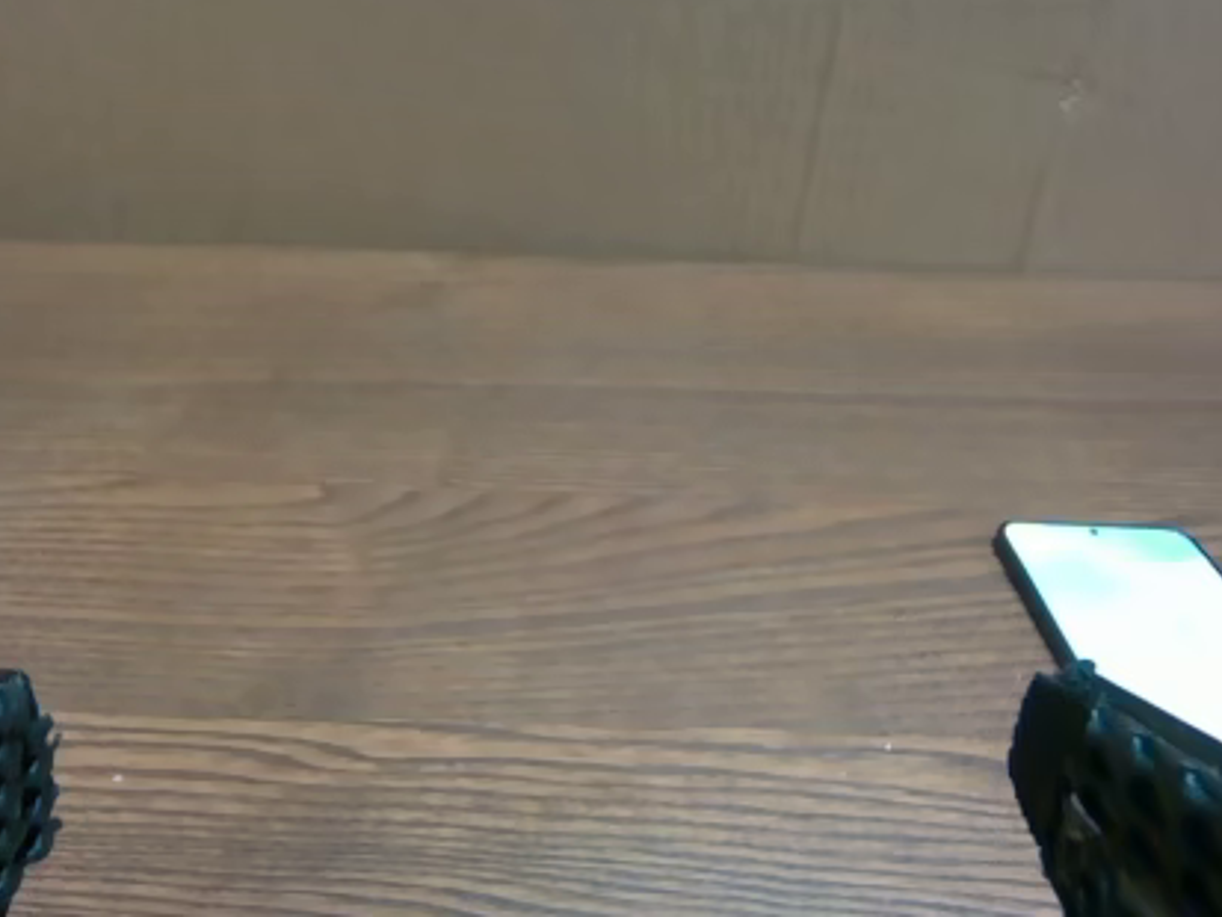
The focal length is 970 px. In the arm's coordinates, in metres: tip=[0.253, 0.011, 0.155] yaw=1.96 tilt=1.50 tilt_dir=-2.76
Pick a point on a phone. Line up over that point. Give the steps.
Phone: at (1137, 604)
Going straight down, the gripper lands: below the image
Offset right in the image ≈ 0.228 m
Offset up in the image ≈ 0.189 m
Image right, in the arm's axes = (cos(yaw), sin(yaw)) = (cos(1.96), sin(1.96)) = (-0.379, 0.925)
Image up, in the arm's axes = (-sin(yaw), cos(yaw)) = (-0.925, -0.379)
Move = offset right × image right + offset up × image up = 0.228 × (-0.379, 0.925) + 0.189 × (-0.925, -0.379) = (-0.261, 0.139) m
Target = tip + move = (0.253, 0.011) + (-0.261, 0.139) = (-0.008, 0.150) m
Length of the move = √((-0.261)² + 0.139²) = 0.296 m
Lined up before moving (within 0.02 m)? 0.296 ≥ 0.02, so no
